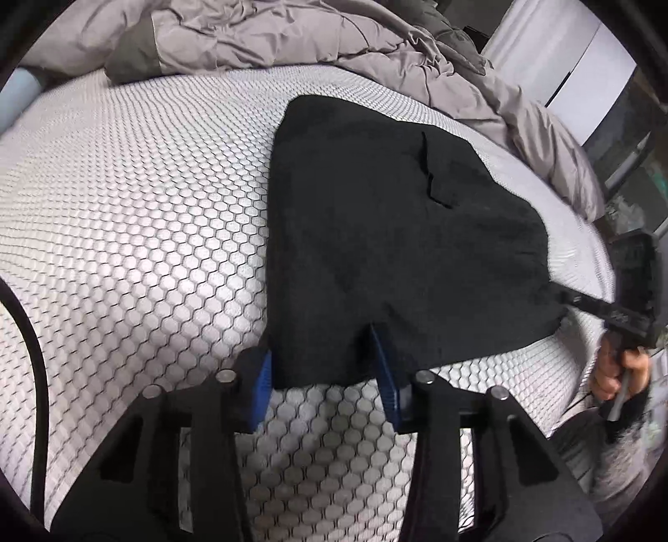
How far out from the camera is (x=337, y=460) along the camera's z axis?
0.363 ft

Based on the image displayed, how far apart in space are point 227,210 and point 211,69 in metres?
0.352

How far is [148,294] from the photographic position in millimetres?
124

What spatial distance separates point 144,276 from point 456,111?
0.724 metres

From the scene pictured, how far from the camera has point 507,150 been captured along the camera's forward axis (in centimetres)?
59.8

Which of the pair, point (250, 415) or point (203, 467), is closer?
point (203, 467)

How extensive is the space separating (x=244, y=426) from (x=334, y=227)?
0.401 ft

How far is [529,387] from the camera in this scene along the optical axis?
0.571 feet

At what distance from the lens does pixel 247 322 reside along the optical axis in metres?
0.140

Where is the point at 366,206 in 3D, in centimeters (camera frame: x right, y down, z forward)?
(2.7, -4.0, 17.5)

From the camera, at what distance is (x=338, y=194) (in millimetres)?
173

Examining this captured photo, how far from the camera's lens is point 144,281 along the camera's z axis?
0.415 feet

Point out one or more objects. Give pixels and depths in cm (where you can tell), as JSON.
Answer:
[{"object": "mattress", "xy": [125, 208], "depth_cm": 14.5}, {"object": "duvet", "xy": [272, 37]}, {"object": "cable", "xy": [39, 375]}]

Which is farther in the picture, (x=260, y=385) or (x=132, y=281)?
(x=132, y=281)

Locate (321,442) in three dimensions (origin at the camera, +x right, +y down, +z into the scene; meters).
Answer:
(-0.003, 0.096, 0.115)

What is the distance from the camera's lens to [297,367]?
0.117m

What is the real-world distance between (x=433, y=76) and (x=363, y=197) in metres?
0.608

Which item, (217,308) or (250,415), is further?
(217,308)
